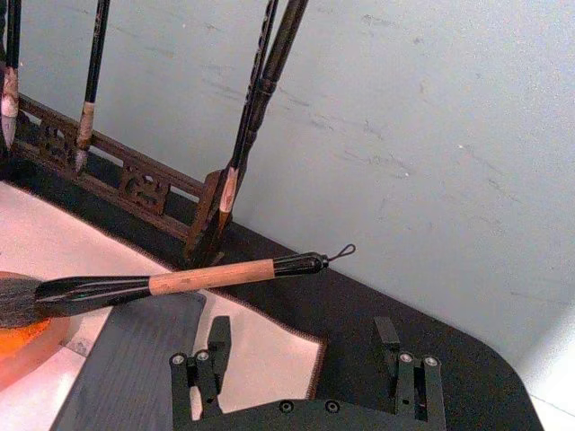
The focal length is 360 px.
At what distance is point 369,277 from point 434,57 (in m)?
0.272

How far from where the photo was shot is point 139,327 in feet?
0.753

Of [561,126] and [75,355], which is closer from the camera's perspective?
[75,355]

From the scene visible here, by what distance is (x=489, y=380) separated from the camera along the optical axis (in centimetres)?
38.8

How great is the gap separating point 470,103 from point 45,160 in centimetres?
43.2

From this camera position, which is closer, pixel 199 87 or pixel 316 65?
pixel 316 65

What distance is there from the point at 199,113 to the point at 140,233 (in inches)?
6.93

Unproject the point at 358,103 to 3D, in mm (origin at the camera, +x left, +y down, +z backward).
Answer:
(-83, -127, -399)

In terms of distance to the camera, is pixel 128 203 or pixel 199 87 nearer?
pixel 128 203

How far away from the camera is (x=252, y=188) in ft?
1.549

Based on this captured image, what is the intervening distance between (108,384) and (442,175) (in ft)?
1.226

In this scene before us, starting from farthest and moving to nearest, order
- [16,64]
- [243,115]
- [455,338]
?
1. [455,338]
2. [16,64]
3. [243,115]

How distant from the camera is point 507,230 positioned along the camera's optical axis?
1.324ft

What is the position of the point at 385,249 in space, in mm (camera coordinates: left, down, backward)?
(-128, 43, -451)

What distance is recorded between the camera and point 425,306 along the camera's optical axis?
46.3 centimetres

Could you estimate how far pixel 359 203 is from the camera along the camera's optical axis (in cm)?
44.0

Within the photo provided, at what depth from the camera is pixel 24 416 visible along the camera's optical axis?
0.210 metres

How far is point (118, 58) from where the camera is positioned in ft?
1.510

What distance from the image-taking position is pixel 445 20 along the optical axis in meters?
0.350

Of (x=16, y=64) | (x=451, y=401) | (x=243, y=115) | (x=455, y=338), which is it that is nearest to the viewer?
(x=243, y=115)

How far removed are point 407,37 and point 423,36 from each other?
16 mm

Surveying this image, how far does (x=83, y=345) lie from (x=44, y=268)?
97 mm

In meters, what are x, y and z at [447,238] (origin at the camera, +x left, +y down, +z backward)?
(-0.196, 0.027, -0.425)
